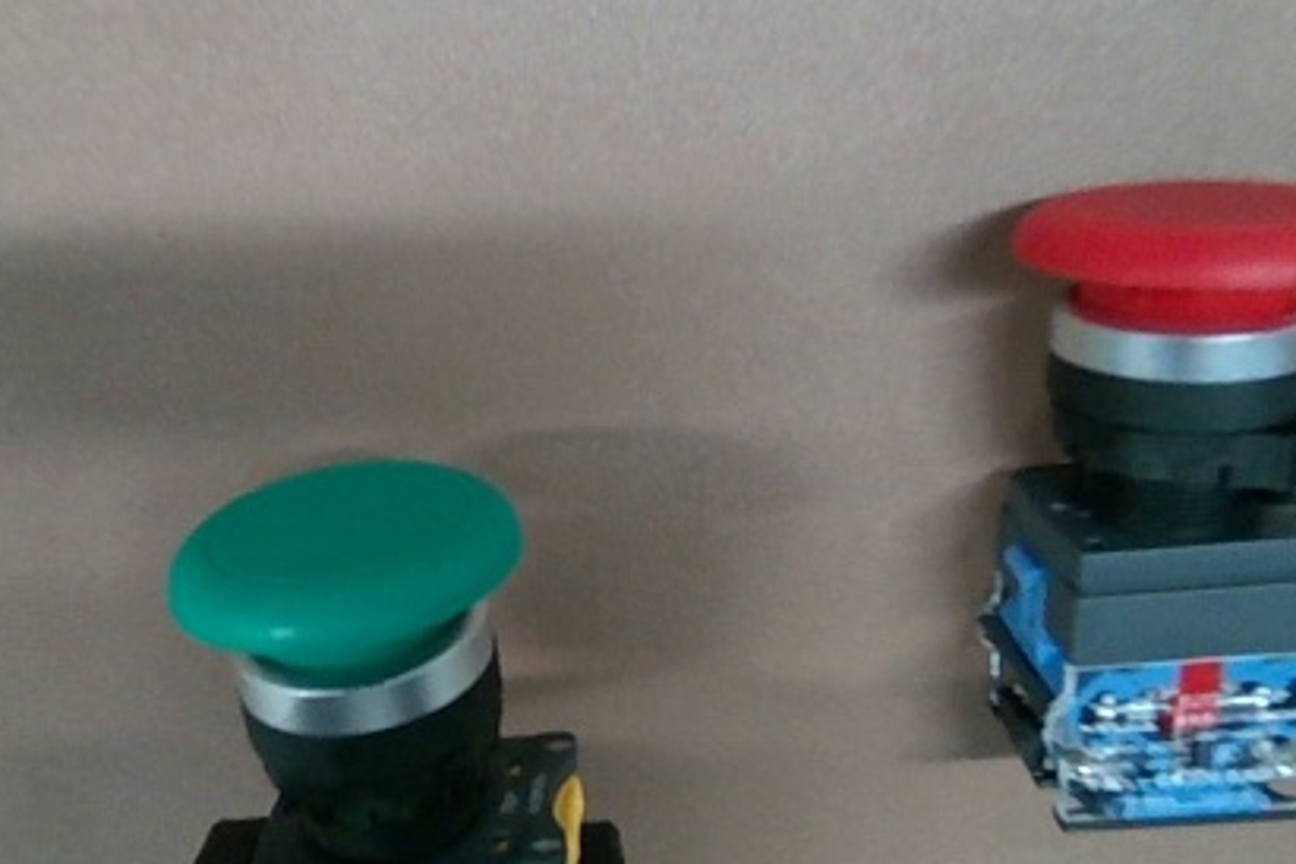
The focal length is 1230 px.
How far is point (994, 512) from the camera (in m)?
0.165
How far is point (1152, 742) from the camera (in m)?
0.144
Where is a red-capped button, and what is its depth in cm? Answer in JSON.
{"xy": [1161, 256], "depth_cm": 12.6}
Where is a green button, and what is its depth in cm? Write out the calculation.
Pixel: (335, 578)
Endpoints: (171, 572), (509, 572)
Size in pixels = 509 − 171 = 338 px
Physical size ≈ 3.5 cm
Distance from the camera = focal length × physical size ÷ size in pixels = 1230 × 3.5 ÷ 338 = 12.7 cm
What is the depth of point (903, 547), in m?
0.168
